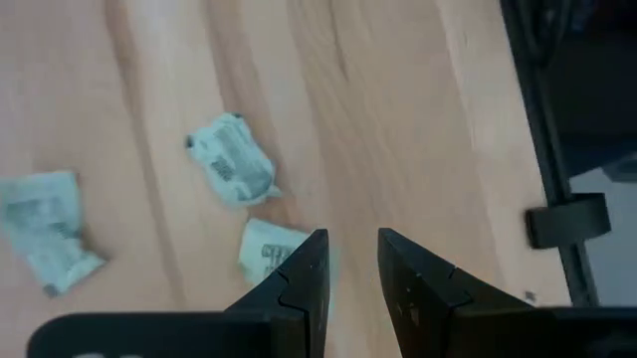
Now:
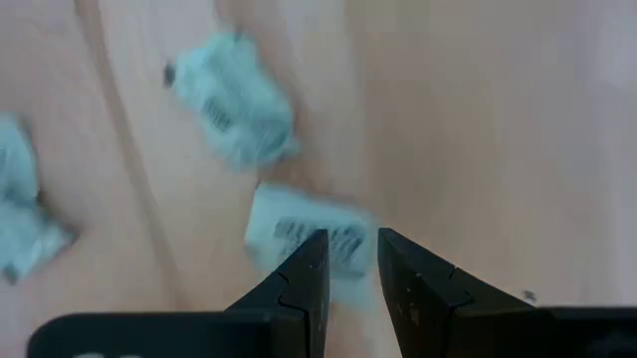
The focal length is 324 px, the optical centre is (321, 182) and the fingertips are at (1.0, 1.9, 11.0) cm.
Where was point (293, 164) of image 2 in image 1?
[274, 204]
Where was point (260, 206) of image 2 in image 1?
[250, 234]
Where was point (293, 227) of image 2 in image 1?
[274, 250]
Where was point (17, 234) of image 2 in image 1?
[60, 259]
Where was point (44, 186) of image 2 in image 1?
[85, 223]
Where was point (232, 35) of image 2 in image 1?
[234, 115]
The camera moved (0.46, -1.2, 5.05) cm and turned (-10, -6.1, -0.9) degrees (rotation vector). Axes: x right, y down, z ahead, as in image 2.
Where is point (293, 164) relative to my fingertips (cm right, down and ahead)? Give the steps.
Same point in image 1: (274, 204)
Lens distortion: small
Corrected for the turn = (274, 204) rotated by (10, 6.1, 0.9) degrees = (309, 147)
Shift in y = 147 - 164 = -17 px
Pixels from centre = 147 - 182 = -35 px
Depth = (focal length * move down - pixels from centre * move ahead) / shift = (324 * (-1.2) - (-35) * 5.05) / (-17) = (-388.8 - (-176.75)) / (-17) = -212.05 / (-17) = 12.5 cm
Right of the camera = (x - centre x) * depth / focal length = (293 - 321) * 12.5 / 324 = -1.1 cm
Down from the camera = (y - centre y) * depth / focal length = (164 - 182) * 12.5 / 324 = -0.7 cm
Offset = (right, down, depth) - fingertips = (-1.1, -0.7, 12.5) - (1.0, 1.9, 11.0) = (-2.1, -2.6, 1.5) cm
If I closed now, would that point be between the fingertips? no
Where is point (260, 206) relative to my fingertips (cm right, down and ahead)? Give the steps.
Same point in image 1: (250, 234)
Lens distortion: small
Corrected for the turn = (250, 234) rotated by (10, 6.1, 0.9) degrees = (286, 176)
Shift in y = 176 - 206 = -30 px
Pixels from centre = 176 - 182 = -6 px
Depth = (focal length * move down - pixels from centre * move ahead) / shift = (324 * (-1.2) - (-6) * 5.05) / (-30) = (-388.8 - (-30.3)) / (-30) = -358.5 / (-30) = 11.9 cm
Right of the camera = (x - centre x) * depth / focal length = (260 - 321) * 11.9 / 324 = -2.2 cm
Down from the camera = (y - centre y) * depth / focal length = (206 - 182) * 11.9 / 324 = 0.9 cm
Offset = (right, down, depth) - fingertips = (-2.2, 0.9, 11.9) - (1.0, 1.9, 11.0) = (-3.2, -1.0, 0.9) cm
If I closed now, would that point be between the fingertips? maybe
